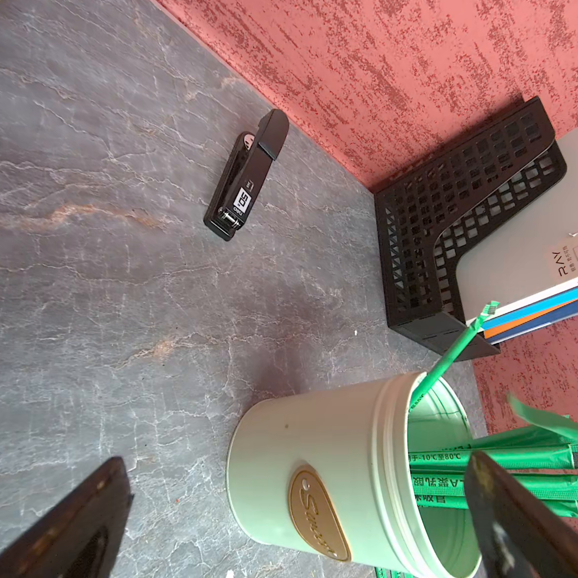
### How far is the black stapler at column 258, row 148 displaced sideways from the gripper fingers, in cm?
left by 3.9 centimetres

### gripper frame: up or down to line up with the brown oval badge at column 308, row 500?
down

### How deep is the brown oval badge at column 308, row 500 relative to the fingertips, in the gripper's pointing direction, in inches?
around 2.6 inches

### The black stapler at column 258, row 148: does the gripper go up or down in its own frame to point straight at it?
up

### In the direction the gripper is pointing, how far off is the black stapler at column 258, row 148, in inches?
around 11.9 inches

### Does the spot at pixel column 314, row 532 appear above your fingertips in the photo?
no

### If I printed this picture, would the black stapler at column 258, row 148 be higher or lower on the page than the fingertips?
higher

